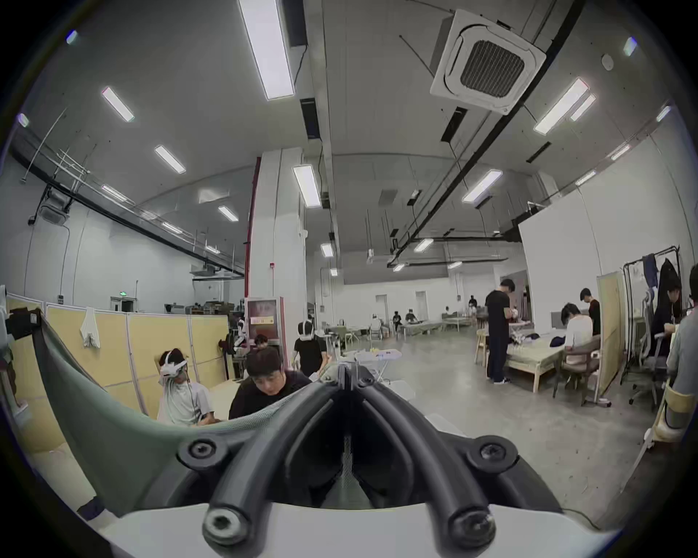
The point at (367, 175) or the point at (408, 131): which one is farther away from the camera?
the point at (367, 175)
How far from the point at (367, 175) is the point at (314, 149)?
approx. 1.77 m
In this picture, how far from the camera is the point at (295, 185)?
approx. 4.13 m
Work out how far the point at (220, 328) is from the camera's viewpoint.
approx. 2.87 m
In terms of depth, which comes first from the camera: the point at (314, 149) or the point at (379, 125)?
the point at (379, 125)
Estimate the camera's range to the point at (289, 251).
approx. 3.89 m
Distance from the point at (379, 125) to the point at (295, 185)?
approx. 2.32 m
